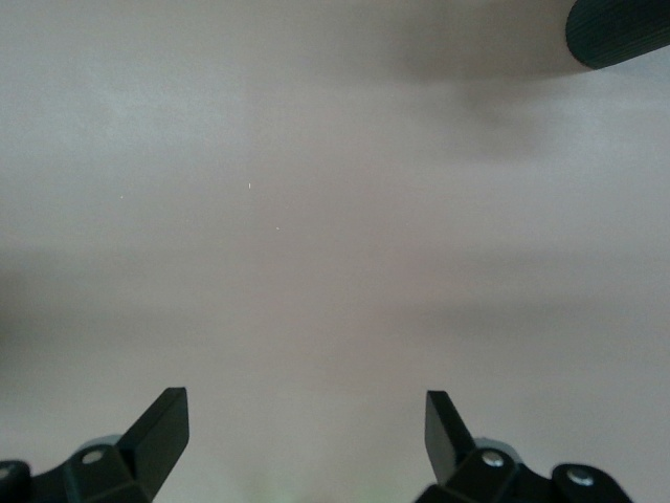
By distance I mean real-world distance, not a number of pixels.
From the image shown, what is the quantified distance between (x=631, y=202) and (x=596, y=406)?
30.8 cm

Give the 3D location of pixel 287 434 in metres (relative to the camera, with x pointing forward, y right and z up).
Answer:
(0.622, -0.078, -0.279)

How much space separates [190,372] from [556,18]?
0.685 metres

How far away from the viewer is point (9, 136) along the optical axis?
1.723 feet

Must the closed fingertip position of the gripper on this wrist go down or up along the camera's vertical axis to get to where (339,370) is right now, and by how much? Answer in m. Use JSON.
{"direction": "down", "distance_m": 0.114}

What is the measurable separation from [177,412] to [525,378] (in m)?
0.585

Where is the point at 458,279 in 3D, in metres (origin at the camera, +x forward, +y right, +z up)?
(0.570, 0.169, -0.037)

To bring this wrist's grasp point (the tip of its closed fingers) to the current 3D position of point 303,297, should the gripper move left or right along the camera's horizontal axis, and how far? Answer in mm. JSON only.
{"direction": "left", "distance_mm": 38}

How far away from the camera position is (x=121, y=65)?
0.508 m

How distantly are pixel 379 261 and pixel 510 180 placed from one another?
8.10 inches

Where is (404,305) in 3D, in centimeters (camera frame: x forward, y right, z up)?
(57.7, 9.5, -7.4)

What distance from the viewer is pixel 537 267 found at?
567 mm

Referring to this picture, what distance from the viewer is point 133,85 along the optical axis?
513 mm

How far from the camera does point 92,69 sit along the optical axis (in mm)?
508

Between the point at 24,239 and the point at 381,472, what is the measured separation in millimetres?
627

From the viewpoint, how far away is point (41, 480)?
4.13 inches

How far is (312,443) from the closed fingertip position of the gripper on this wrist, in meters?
0.519

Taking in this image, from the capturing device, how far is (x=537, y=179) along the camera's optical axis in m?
0.541

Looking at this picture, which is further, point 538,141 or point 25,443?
point 25,443

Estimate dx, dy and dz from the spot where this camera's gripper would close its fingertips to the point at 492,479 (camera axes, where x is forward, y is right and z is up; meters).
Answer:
(-0.067, 0.048, 0.005)

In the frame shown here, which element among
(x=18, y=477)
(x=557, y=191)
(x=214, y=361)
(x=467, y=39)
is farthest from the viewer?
(x=214, y=361)

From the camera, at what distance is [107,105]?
518 millimetres

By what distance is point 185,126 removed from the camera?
52.4cm

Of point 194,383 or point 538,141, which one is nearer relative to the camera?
point 538,141

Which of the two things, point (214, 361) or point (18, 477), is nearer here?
point (18, 477)

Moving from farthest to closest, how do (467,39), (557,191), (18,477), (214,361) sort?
(214,361), (557,191), (467,39), (18,477)

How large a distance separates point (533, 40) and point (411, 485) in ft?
2.183
